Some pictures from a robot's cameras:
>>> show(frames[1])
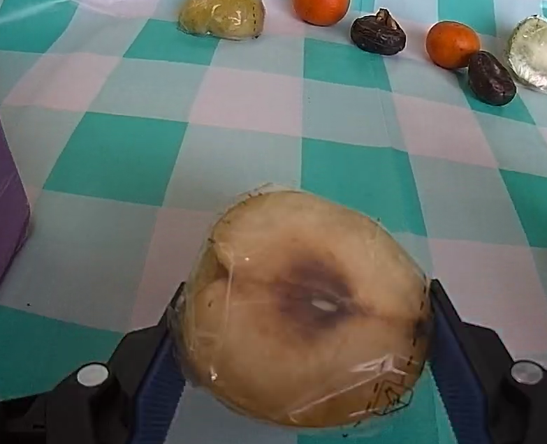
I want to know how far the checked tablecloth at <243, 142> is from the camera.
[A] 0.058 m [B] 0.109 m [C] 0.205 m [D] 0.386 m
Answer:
C
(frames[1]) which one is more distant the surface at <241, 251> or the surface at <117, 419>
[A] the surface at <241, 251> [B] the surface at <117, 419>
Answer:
A
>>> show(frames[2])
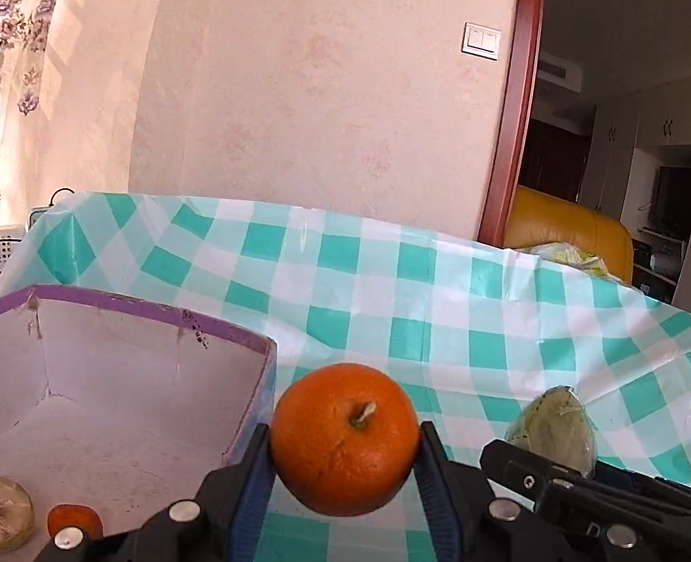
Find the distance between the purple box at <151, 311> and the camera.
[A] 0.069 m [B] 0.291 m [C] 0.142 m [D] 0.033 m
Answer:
B
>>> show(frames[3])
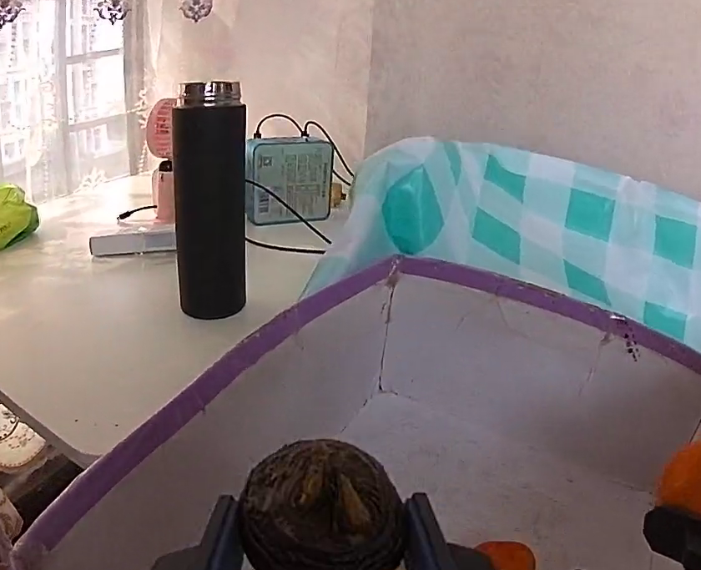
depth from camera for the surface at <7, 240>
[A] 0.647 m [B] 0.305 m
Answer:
A
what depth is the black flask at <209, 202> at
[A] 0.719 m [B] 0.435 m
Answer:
B
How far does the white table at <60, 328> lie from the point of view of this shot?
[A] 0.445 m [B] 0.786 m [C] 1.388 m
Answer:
A
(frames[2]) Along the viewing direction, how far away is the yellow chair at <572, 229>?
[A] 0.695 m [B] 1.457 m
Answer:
B
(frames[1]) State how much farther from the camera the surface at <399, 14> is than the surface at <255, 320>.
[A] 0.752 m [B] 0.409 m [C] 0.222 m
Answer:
C
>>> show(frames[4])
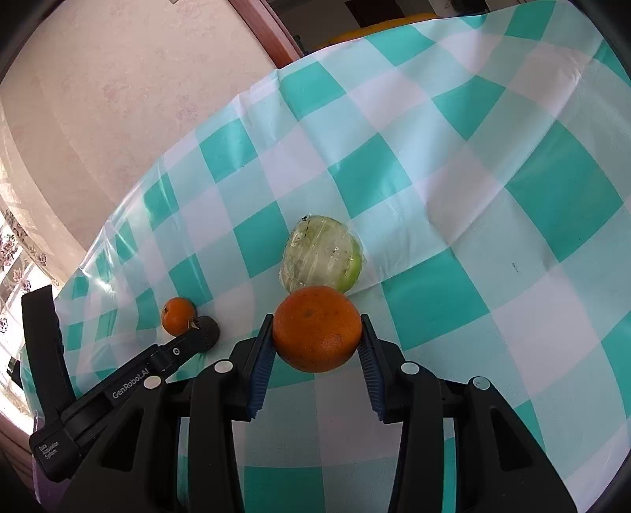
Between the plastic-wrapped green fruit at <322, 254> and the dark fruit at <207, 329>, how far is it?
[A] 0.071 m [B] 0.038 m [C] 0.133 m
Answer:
C
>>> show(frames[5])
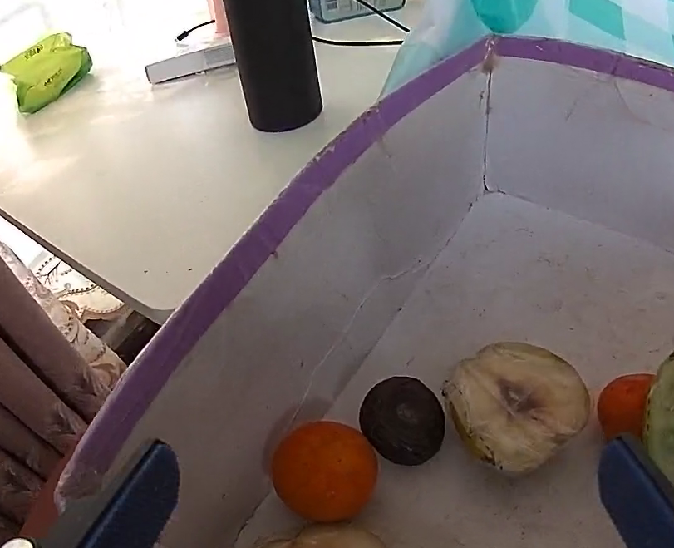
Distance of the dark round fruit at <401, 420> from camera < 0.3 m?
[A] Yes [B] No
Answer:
A
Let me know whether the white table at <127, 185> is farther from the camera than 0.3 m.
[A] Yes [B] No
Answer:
A
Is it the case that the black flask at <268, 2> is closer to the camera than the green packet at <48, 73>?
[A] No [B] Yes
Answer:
B
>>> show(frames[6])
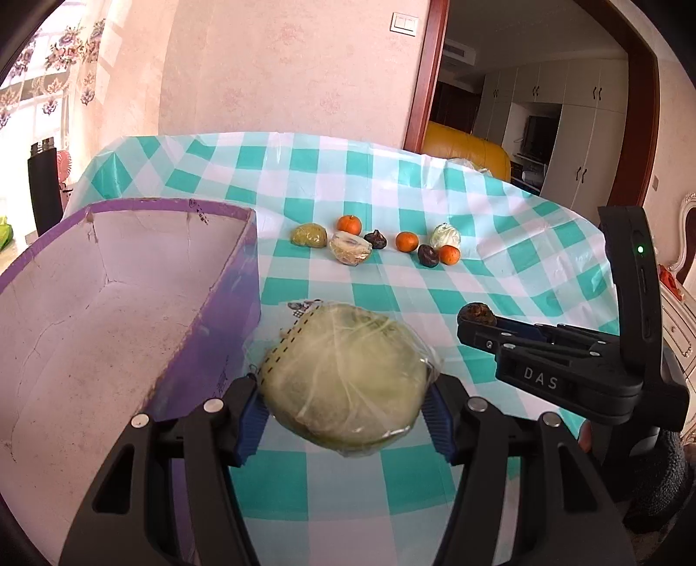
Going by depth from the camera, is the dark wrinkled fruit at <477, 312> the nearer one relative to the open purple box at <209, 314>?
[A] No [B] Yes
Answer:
A
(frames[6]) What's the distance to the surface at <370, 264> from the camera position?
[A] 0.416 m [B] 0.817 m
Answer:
A
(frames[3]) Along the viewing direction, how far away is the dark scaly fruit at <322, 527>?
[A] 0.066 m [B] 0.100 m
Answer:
B
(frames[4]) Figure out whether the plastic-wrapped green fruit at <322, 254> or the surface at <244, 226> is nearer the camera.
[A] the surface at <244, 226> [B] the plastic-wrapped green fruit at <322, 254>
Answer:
B
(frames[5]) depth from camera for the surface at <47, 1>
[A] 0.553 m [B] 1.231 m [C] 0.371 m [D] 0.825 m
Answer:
D
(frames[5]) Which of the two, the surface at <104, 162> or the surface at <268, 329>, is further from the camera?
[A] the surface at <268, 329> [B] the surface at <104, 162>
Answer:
B
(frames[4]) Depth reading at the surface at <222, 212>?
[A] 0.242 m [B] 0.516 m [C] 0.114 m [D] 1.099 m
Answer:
A
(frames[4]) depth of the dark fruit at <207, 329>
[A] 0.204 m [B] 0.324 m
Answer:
A
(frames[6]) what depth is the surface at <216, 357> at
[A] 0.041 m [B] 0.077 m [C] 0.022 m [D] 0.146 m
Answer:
D
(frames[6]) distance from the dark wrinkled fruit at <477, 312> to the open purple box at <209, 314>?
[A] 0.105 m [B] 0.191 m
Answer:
B
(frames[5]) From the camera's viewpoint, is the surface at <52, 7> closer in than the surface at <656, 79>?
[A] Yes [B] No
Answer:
B
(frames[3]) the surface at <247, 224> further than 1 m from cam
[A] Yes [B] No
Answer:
B
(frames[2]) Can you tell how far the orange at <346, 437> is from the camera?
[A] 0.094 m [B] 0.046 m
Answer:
A
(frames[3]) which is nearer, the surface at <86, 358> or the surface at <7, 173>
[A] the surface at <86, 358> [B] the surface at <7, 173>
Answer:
A
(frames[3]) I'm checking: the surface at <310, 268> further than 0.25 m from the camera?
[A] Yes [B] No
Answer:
A
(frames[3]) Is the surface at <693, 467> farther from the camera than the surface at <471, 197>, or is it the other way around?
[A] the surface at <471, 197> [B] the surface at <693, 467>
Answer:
A
